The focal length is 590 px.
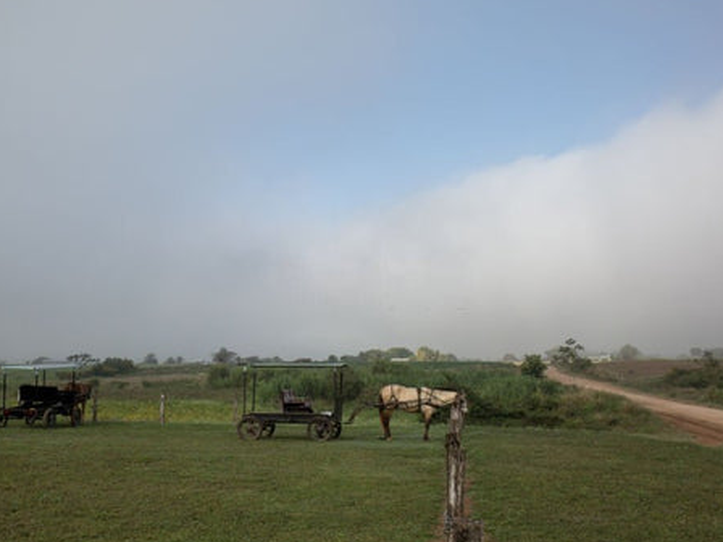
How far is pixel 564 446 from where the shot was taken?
1722 centimetres

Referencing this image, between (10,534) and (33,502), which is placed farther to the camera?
(33,502)

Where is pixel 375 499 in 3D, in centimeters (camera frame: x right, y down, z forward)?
(25, 405, 1037)

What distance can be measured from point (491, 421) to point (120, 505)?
18.9 m

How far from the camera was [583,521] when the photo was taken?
30.3ft

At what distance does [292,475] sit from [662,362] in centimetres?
6970

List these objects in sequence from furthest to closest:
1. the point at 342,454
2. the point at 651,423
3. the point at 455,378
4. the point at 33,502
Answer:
the point at 455,378 → the point at 651,423 → the point at 342,454 → the point at 33,502

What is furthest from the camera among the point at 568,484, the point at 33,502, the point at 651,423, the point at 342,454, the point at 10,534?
the point at 651,423

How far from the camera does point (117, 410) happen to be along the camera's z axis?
2960 centimetres

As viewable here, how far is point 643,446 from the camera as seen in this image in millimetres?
17056

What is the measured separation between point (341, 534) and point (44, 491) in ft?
18.7

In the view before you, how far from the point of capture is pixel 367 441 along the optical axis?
18025 mm

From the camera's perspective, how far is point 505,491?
1114 centimetres

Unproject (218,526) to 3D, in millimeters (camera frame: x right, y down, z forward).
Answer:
(-2094, 3781, 8735)

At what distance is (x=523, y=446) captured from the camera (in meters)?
17.2

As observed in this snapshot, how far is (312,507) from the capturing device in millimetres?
9836

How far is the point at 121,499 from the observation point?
33.2ft

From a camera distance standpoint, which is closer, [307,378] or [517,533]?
[517,533]

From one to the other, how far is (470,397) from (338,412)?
32.0ft

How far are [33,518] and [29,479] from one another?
108 inches

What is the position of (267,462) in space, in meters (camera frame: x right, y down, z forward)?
(-2.18, 4.46, 13.73)

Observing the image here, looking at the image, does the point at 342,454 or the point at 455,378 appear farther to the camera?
the point at 455,378

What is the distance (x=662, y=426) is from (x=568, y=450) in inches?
322
